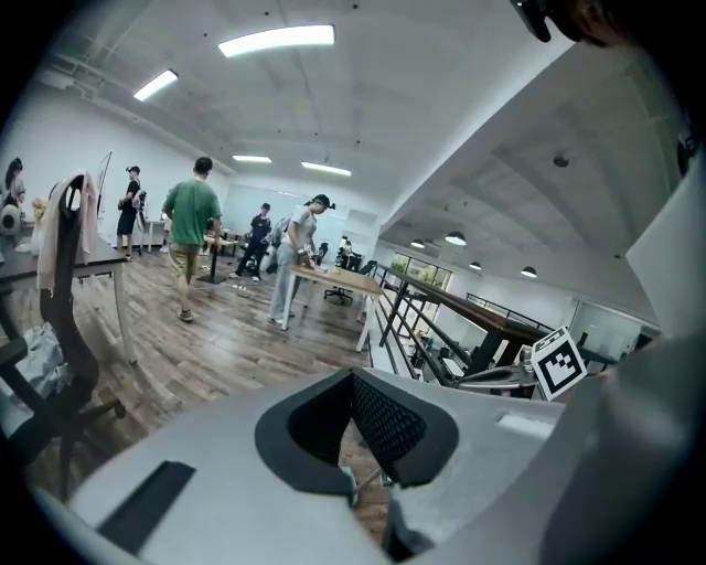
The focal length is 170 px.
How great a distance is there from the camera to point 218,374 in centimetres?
94.5

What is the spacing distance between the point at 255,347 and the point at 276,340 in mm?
245

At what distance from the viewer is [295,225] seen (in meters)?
1.76

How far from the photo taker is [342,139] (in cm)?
329.4

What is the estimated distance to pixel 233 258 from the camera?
4.36m

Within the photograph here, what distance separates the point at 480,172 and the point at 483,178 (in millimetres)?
180

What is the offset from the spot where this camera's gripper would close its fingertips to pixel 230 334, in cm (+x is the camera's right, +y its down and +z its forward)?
(-123.7, 45.6, 130.1)

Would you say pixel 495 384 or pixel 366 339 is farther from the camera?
pixel 366 339

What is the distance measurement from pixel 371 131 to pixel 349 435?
4.69 m

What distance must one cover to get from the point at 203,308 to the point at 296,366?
4.595 feet

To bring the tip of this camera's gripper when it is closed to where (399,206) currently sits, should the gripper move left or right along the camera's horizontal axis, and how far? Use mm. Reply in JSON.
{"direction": "right", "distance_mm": 880}

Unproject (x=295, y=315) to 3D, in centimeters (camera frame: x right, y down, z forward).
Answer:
(-83.6, 44.9, 231.5)

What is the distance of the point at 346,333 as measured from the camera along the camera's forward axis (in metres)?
2.23

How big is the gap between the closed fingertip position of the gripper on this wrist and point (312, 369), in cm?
150.8

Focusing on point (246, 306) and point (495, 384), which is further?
point (246, 306)

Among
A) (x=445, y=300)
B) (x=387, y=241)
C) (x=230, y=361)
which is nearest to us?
(x=445, y=300)

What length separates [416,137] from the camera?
2.57m

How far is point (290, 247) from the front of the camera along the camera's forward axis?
5.980ft

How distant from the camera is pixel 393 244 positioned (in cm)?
661.0

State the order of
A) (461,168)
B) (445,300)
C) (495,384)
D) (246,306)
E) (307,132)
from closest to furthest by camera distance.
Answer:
(495,384) → (445,300) → (461,168) → (246,306) → (307,132)

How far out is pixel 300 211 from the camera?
1789mm

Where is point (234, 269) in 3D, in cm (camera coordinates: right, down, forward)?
(-273.8, -33.1, 337.9)

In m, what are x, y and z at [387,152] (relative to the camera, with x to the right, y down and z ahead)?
(0.833, -3.154, 3.353)

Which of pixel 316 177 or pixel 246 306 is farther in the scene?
pixel 316 177

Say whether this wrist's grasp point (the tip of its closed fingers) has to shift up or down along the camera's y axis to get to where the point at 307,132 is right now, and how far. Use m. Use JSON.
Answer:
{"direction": "up", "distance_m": 3.821}

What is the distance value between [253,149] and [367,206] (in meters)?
4.34

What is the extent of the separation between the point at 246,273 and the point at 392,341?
3429 millimetres
